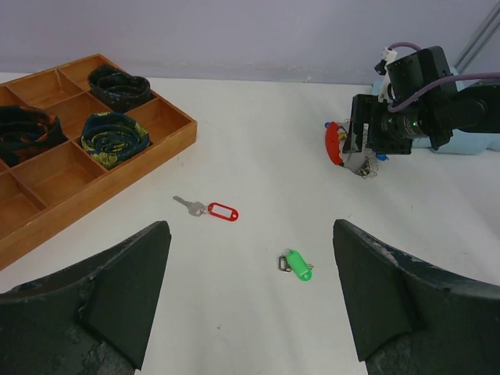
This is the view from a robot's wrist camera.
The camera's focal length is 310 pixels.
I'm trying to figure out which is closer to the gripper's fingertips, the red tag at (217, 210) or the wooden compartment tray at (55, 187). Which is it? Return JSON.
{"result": "red tag"}
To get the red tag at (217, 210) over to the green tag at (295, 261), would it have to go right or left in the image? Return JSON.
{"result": "right"}
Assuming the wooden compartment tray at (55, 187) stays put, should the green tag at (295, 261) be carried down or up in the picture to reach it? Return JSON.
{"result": "up"}
